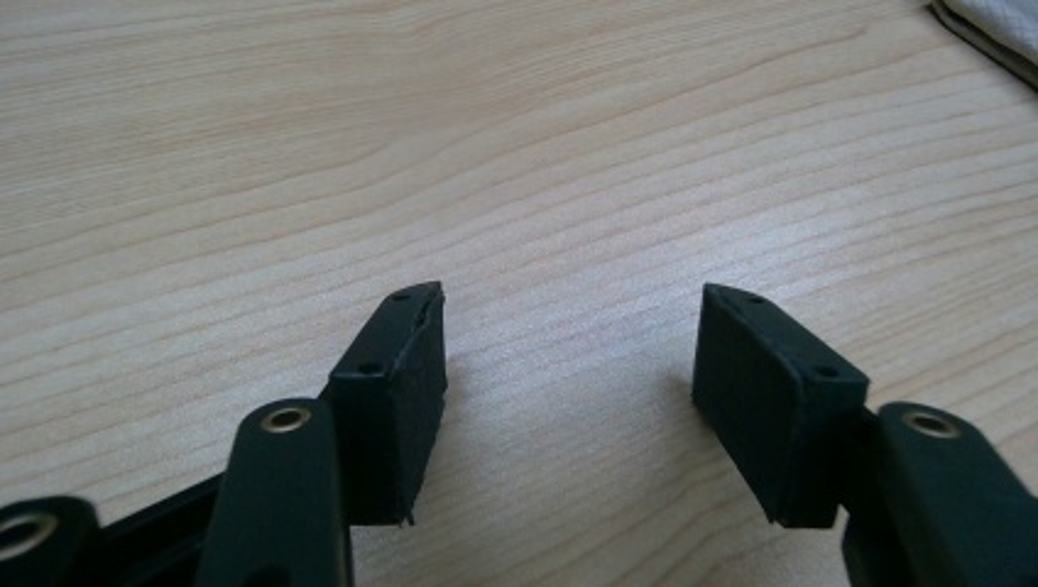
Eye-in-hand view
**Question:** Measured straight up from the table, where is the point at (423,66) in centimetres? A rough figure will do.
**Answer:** 0

